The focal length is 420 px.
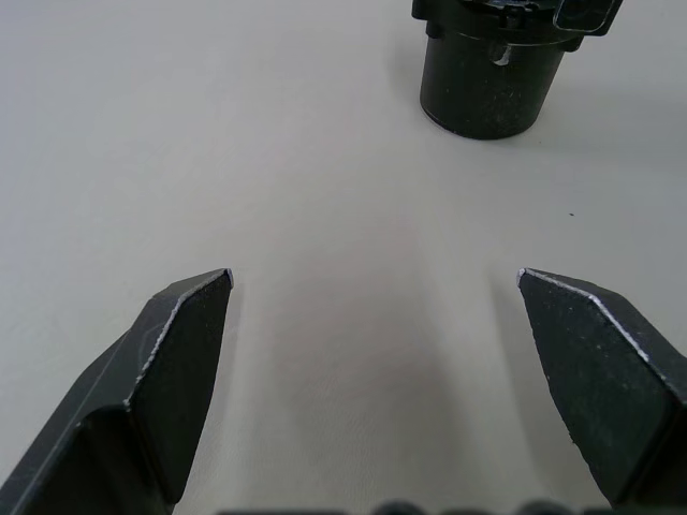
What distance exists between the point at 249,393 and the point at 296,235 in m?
0.055

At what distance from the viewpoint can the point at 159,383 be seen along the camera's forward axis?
6.3cm

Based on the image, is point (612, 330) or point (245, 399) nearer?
point (612, 330)

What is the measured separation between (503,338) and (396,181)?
0.070 meters

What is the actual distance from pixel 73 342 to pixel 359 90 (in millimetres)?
153

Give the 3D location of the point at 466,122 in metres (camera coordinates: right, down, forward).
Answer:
(0.048, -0.052, 0.164)

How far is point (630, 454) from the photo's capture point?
63mm

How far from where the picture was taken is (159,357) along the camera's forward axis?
0.064 m

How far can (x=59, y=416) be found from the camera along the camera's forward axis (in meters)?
0.057

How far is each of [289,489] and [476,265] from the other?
84mm

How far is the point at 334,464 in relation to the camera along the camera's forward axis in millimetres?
101

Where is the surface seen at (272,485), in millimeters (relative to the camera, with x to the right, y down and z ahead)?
(-17, 54, 99)

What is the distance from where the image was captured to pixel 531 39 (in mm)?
127

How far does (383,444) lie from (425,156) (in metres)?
0.110

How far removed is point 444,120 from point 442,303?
3.23 inches

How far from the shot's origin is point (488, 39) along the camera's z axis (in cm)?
13.2

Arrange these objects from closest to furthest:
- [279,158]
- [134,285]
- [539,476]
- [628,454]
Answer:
1. [628,454]
2. [539,476]
3. [134,285]
4. [279,158]

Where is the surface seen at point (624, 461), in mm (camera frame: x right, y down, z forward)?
(44, 32, 64)

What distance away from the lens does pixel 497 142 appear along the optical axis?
0.171 metres

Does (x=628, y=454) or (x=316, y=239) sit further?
(x=316, y=239)

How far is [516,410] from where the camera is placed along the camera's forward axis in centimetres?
10.7

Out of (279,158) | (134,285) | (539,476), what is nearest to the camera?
(539,476)
